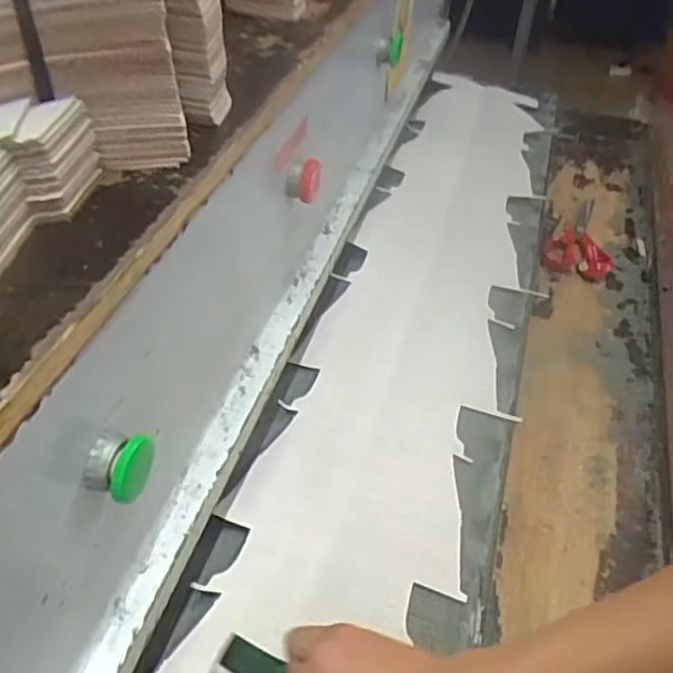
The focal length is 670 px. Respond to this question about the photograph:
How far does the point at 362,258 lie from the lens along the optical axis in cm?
86.7

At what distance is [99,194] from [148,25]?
101mm

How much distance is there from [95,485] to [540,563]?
1.315 ft

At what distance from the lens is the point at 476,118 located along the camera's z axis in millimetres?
1165

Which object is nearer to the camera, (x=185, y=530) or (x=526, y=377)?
(x=185, y=530)

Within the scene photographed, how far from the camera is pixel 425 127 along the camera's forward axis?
3.742ft

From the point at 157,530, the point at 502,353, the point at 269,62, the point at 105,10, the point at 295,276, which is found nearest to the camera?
the point at 105,10

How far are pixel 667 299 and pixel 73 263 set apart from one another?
0.706 m

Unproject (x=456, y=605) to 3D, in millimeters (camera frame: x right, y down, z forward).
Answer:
(99, 222, 554)

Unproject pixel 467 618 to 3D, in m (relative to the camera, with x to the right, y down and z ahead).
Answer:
(0.107, 0.232, 0.551)

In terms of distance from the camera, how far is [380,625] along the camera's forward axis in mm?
545

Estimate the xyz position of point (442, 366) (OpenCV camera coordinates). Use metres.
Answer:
(0.125, 0.035, 0.794)

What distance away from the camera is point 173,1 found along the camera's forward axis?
1.373 ft

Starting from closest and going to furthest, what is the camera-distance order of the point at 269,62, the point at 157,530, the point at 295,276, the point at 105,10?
the point at 105,10 < the point at 157,530 < the point at 269,62 < the point at 295,276

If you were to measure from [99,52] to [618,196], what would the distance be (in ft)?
2.846

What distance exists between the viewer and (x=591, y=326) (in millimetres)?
815

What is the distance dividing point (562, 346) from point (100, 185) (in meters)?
0.563

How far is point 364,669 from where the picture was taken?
411mm

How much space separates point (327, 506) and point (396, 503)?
2.55 inches

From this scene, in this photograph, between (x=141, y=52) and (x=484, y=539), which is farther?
(x=484, y=539)

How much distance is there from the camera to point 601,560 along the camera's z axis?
59.3 centimetres

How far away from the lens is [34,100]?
381mm
